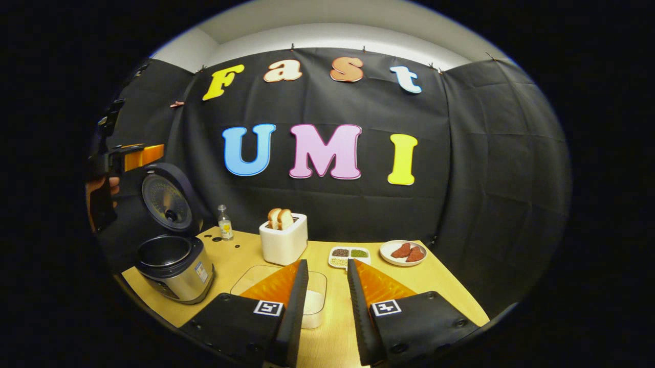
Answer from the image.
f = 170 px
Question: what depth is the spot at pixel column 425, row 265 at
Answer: Roughly 46.6 cm from the viewpoint.

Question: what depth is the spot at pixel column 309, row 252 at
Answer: Roughly 63.3 cm from the viewpoint.

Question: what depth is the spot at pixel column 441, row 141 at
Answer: Roughly 78.6 cm from the viewpoint.

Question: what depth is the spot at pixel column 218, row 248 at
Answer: Roughly 54.7 cm from the viewpoint.

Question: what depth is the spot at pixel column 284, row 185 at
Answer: Roughly 79.8 cm from the viewpoint.

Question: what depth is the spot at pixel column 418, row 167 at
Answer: Roughly 79.7 cm from the viewpoint.

